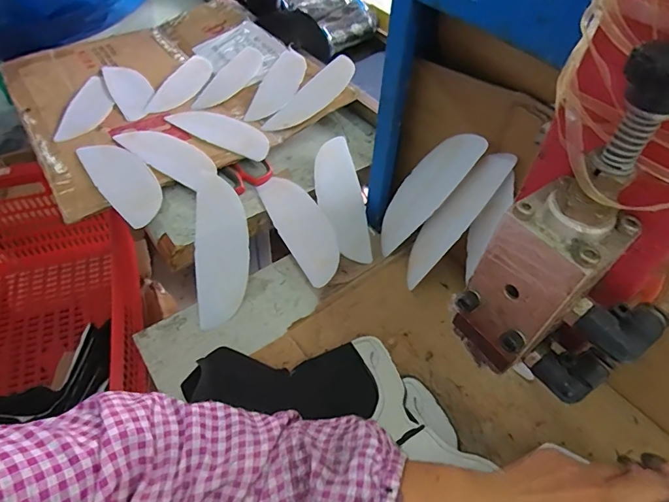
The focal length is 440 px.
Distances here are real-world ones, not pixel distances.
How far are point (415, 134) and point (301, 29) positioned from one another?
48.6 cm

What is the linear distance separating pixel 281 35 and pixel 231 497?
899 mm

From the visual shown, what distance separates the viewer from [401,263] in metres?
0.626

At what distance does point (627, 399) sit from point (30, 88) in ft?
3.387

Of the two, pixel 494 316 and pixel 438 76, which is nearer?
pixel 494 316

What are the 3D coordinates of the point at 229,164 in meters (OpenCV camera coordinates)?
(-0.156, -0.129, 0.656)

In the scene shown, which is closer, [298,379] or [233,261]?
[298,379]

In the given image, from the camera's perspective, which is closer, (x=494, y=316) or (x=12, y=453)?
(x=494, y=316)

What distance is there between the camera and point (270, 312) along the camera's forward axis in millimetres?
575

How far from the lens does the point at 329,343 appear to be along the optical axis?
539 mm

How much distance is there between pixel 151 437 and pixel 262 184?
43.8 cm

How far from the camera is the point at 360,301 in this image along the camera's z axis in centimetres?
59.0

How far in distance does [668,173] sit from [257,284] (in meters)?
0.520

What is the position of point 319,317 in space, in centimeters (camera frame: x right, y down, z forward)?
(-1.9, 8.6, 56.4)

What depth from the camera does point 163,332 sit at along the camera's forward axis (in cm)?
54.8

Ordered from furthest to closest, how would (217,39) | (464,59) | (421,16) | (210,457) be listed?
(217,39), (464,59), (421,16), (210,457)

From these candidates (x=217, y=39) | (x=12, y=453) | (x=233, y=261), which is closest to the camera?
(x=12, y=453)

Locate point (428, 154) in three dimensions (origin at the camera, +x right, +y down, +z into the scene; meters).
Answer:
(0.124, -0.127, 0.579)

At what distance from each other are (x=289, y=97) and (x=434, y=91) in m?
0.315

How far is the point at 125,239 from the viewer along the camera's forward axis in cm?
70.7

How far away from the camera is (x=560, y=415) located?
502mm

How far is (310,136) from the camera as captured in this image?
72.4 centimetres

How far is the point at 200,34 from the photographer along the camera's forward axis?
926 mm
